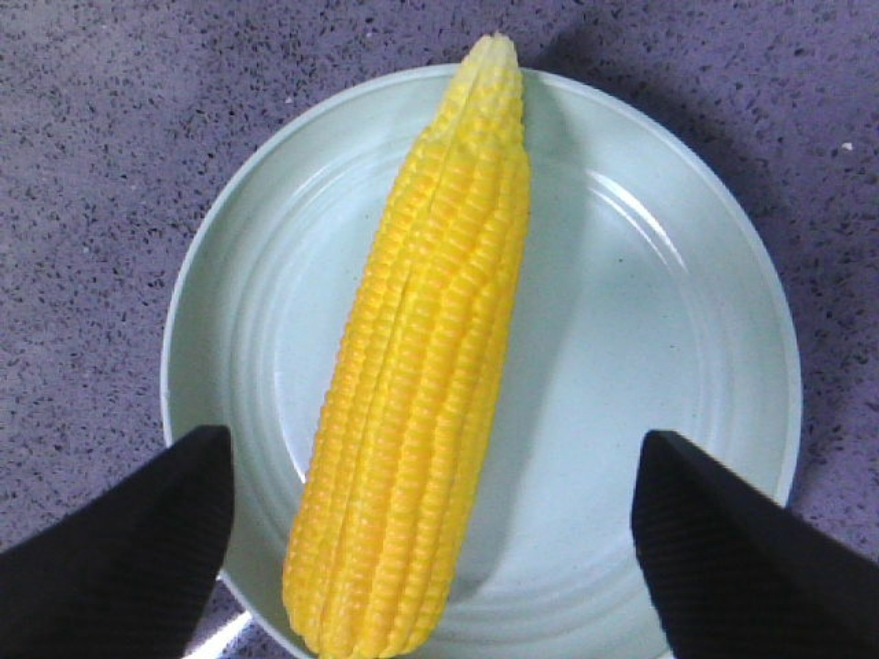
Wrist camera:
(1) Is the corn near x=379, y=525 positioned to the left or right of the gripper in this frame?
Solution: Left
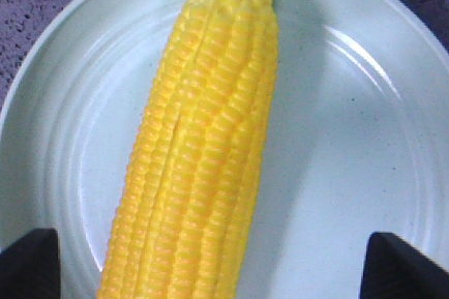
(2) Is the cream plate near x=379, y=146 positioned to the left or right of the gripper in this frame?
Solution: Right
